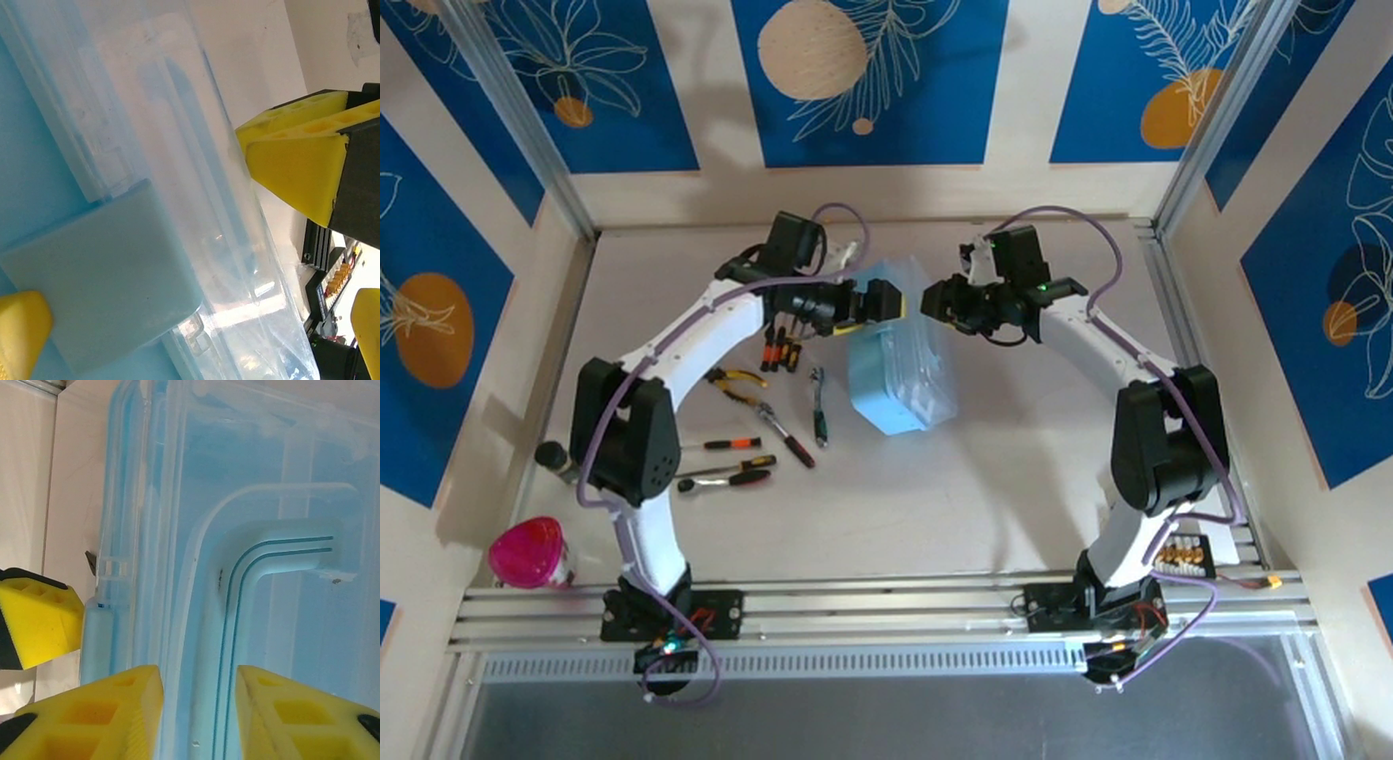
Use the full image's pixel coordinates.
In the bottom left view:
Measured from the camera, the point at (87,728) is 60 mm away.
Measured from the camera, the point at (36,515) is 699 mm away.
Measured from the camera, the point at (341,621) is 200 mm away.
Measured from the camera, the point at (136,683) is 78 mm away.
